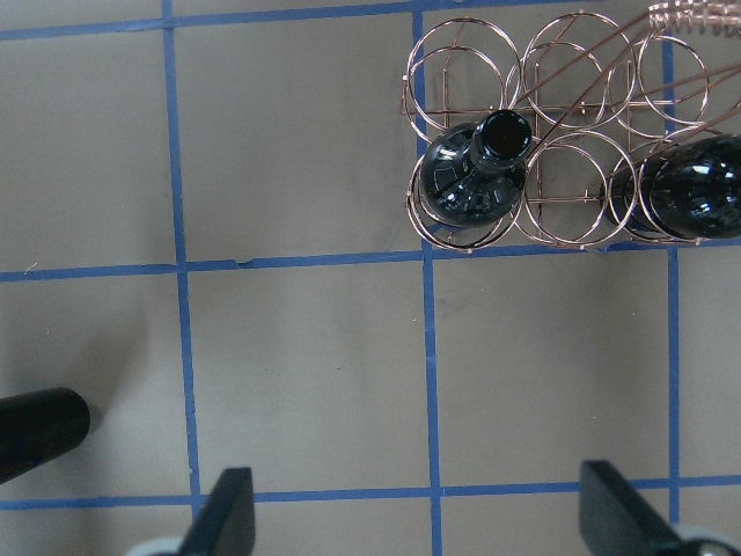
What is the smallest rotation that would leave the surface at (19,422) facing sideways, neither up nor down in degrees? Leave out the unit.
6
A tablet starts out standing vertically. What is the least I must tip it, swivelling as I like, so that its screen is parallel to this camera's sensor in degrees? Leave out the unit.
85
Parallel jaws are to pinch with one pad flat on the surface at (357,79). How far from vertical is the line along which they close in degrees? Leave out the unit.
0
